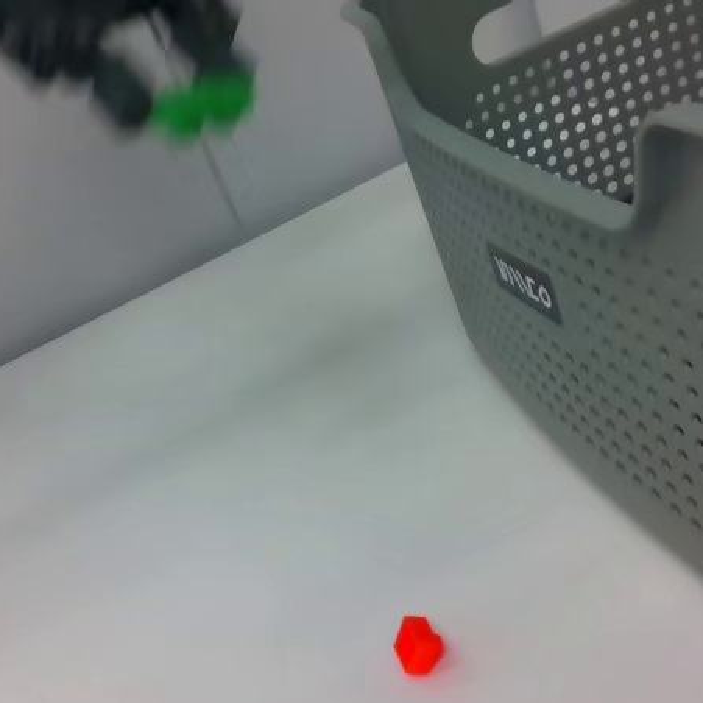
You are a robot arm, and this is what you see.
The true width of the red block is 0.7 in.
From the lens, the red block is about 14.3 in away.
